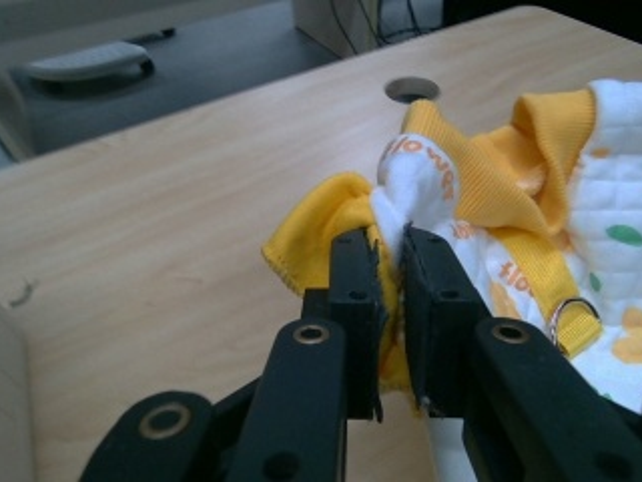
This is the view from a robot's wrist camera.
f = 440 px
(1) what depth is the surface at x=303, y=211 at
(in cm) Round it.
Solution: I'd say 13 cm.
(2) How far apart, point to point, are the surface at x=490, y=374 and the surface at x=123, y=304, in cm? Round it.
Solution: Straight line: 23 cm.
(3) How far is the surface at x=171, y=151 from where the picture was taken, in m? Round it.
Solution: The surface at x=171, y=151 sits about 0.34 m away.
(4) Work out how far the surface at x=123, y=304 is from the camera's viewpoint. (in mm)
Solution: Somewhere near 246 mm.
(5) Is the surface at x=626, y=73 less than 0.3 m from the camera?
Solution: no
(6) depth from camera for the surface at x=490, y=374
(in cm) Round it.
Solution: Depth: 6 cm.
